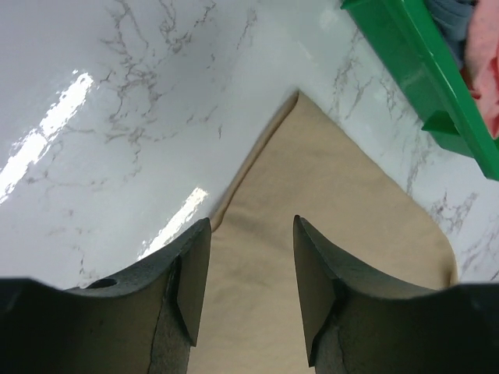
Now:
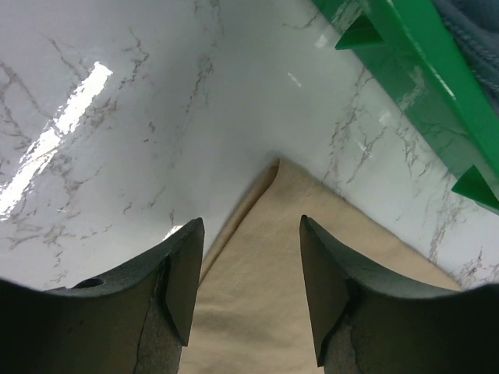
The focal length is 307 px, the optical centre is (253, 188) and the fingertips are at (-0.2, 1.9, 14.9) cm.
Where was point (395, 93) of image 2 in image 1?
[380, 51]
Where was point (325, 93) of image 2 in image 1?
[330, 45]
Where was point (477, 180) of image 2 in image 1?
[439, 117]
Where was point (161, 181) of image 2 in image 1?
[214, 101]
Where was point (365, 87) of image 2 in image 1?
[358, 44]
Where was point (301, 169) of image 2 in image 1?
[313, 102]
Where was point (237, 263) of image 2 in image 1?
[264, 175]
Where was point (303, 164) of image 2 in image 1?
[314, 99]
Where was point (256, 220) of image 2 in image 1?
[280, 139]
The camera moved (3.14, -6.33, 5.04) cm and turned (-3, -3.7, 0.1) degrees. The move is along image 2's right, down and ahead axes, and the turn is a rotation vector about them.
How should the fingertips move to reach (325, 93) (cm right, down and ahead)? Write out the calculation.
Same point in image 1: (330, 45)
Lens distortion: small
Corrected for the turn = (330, 45) rotated by (3, 3.7, -0.1) degrees = (354, 22)
Parallax in y = 22 - 93 = -71 px
Pixels from centre = 22 - 188 = -166 px
Depth = (focal length * move down - pixels from centre * move ahead) / parallax = (307 * (-6.33) - (-166) * 5.04) / (-71) = (-1943.31 - (-836.64)) / (-71) = -1106.67 / (-71) = 15.6 cm
Right of the camera = (x - centre x) * depth / focal length = (325 - 253) * 15.6 / 307 = 3.7 cm
Down from the camera = (y - centre y) * depth / focal length = (93 - 188) * 15.6 / 307 = -4.8 cm
Offset = (right, down, depth) - fingertips = (3.7, -4.8, 15.6) - (-0.2, 1.9, 14.9) = (3.9, -6.7, 0.7) cm
Between the fingers? no
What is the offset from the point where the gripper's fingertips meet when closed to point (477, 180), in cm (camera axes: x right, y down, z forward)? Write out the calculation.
Same point in image 1: (439, 117)
Lens distortion: small
Corrected for the turn = (439, 117) rotated by (3, 3.7, -0.1) degrees = (470, 96)
Parallax in y = 96 - 180 = -84 px
Pixels from centre = 96 - 188 = -92 px
Depth = (focal length * move down - pixels from centre * move ahead) / parallax = (307 * (-6.33) - (-92) * 5.04) / (-84) = (-1943.31 - (-463.68)) / (-84) = -1479.63 / (-84) = 17.6 cm
Right of the camera ~ 13.0 cm
Down from the camera ~ -0.5 cm
Offset = (right, down, depth) - fingertips = (13.0, -0.5, 17.6) - (-0.2, 1.9, 14.9) = (13.2, -2.4, 2.7) cm
Between the fingers? no
